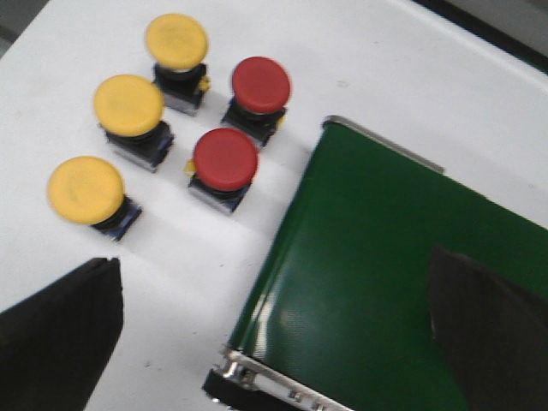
The width across the red button seen at x=261, y=86 works out to 1.4 inches.
